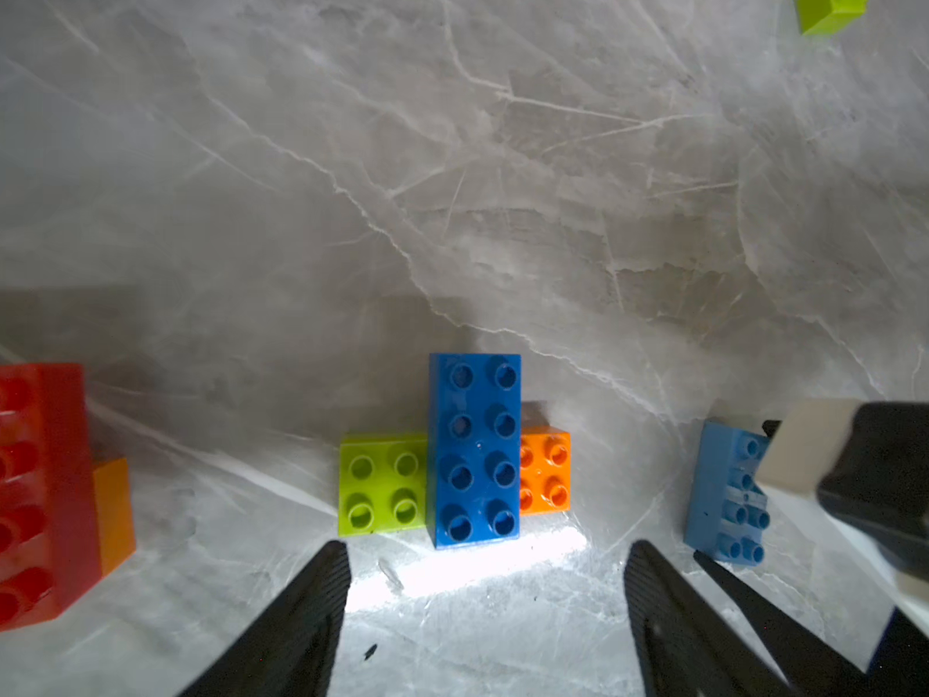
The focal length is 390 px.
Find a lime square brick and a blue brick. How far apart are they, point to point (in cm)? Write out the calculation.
Lime square brick: pixel (382, 484), depth ~ 14.7 cm
Blue brick: pixel (475, 451), depth ~ 13.9 cm
Difference across the image ~ 3.8 cm
Depth difference = 14.7 - 13.9 = 0.8 cm
Straight-line distance = sqrt(difference across the image**2 + depth difference**2) = sqrt(3.8**2 + 0.8**2) = 3.9 cm
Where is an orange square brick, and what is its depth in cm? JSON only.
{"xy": [543, 471], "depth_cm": 16.8}
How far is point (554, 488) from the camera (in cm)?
16.5
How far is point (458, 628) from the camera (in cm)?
17.4
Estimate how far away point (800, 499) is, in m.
0.096
